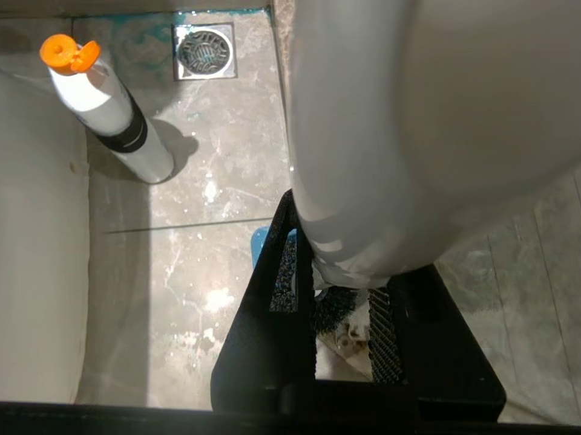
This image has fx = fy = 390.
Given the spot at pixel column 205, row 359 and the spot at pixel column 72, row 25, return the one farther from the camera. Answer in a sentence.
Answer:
Ranking the spot at pixel column 205, row 359 and the spot at pixel column 72, row 25 by depth, the farther comes out as the spot at pixel column 72, row 25.
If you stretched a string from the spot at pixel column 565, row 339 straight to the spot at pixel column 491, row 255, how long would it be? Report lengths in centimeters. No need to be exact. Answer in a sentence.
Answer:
The segment joining the spot at pixel column 565, row 339 and the spot at pixel column 491, row 255 has a length of 16 cm.
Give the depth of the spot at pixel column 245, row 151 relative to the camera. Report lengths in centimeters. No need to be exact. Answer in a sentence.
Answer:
The camera depth at the spot at pixel column 245, row 151 is 61 cm.
